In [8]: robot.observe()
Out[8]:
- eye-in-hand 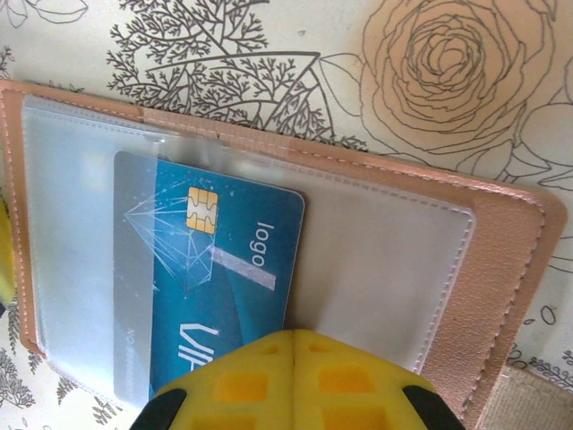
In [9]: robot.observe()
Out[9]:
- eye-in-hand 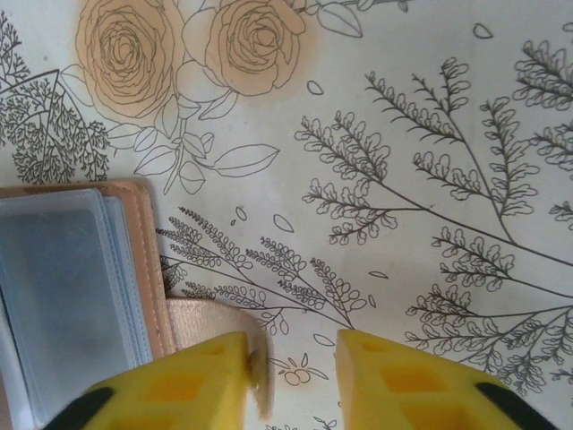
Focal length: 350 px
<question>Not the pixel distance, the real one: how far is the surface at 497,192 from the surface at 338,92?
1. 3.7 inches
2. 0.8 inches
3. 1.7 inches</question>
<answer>3.</answer>
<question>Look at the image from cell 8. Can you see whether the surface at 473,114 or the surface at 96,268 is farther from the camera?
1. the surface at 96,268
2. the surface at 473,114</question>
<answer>1.</answer>
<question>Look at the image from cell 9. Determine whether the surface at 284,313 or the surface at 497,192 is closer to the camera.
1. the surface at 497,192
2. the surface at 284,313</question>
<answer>1.</answer>
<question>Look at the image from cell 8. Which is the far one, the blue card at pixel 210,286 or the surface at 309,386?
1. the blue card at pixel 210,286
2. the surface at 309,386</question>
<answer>1.</answer>
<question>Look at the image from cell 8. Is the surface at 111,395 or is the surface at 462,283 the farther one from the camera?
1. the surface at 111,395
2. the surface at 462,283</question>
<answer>1.</answer>
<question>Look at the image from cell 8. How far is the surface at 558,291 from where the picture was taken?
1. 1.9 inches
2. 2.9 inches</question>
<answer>2.</answer>
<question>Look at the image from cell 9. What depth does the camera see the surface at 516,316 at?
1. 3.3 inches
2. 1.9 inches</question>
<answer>1.</answer>
